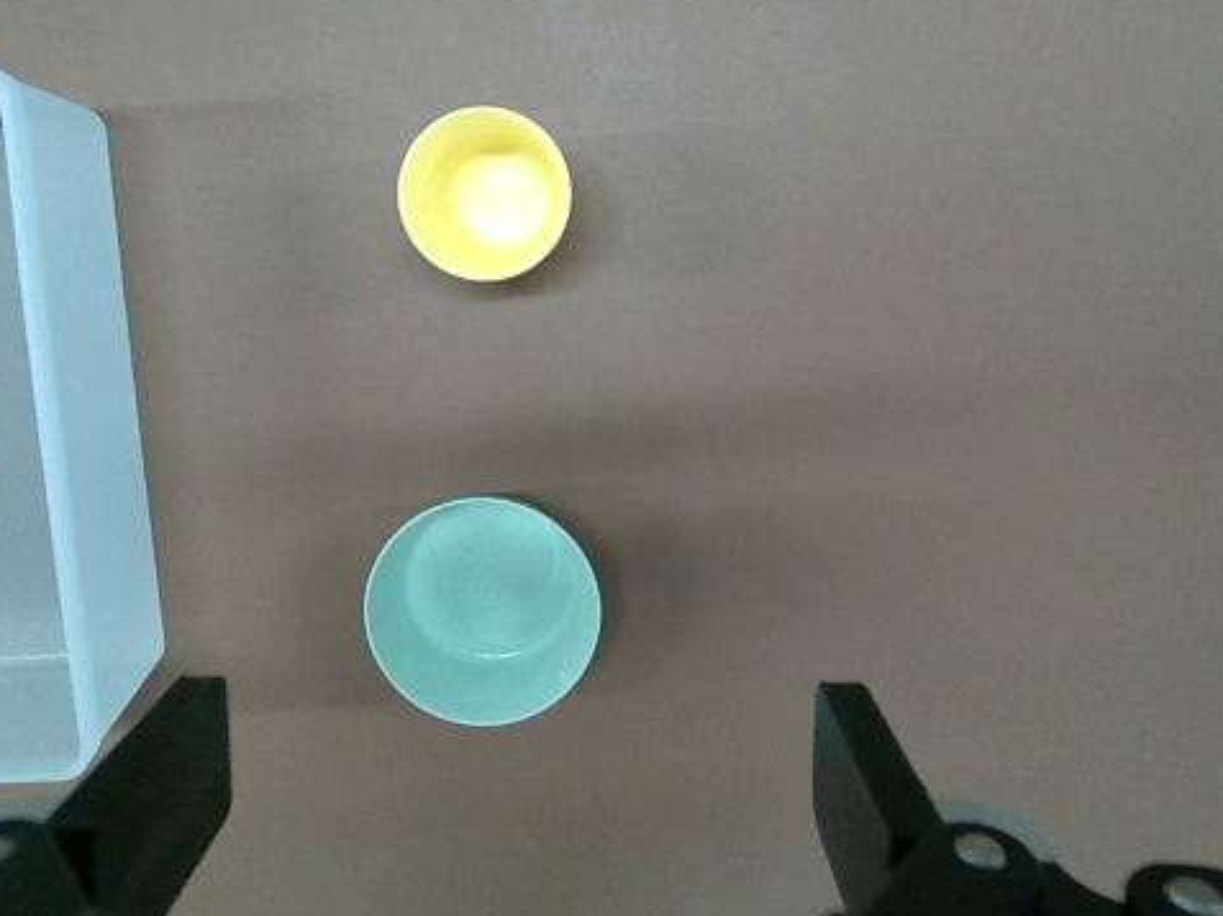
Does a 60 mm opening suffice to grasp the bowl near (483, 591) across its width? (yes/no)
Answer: No
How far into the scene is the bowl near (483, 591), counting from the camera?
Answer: Approximately 540 mm.
